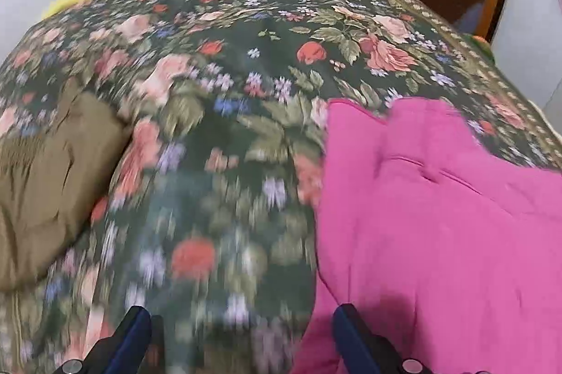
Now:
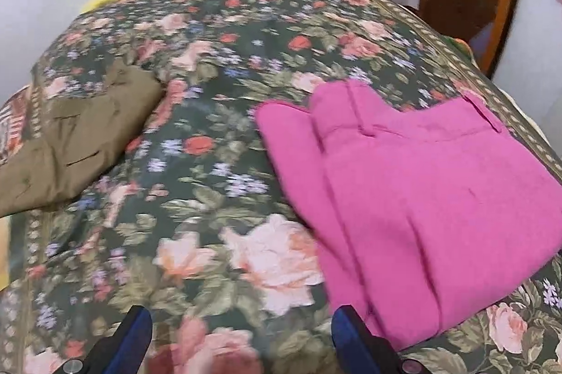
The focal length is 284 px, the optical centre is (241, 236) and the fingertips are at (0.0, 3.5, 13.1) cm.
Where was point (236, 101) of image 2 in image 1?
[242, 167]
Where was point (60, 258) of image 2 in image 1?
[39, 362]
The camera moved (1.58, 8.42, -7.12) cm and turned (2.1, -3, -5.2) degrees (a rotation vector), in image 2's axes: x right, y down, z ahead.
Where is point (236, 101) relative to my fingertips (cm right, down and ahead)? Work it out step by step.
In image 1: (242, 167)
Lens distortion: too large to triangulate
Depth by eye ≈ 22.8 cm
Right of the camera ≈ -0.5 cm
Down from the camera ≈ -11.8 cm
From the fingertips = (right, down, depth) − fingertips = (-0.5, -11.8, 22.8) − (0.0, 3.5, 13.1) = (-0.5, -15.3, 9.7) cm
Between the fingers? no
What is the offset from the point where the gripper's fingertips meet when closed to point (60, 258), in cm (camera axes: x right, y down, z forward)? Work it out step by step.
In image 1: (39, 362)
Lens distortion: too large to triangulate
Depth by eye ≈ 26.7 cm
Right of the camera ≈ -20.1 cm
Down from the camera ≈ 2.5 cm
From the fingertips = (right, down, depth) − fingertips = (-20.1, 2.5, 26.7) − (0.0, 3.5, 13.1) = (-20.1, -1.0, 13.6) cm
Between the fingers? no
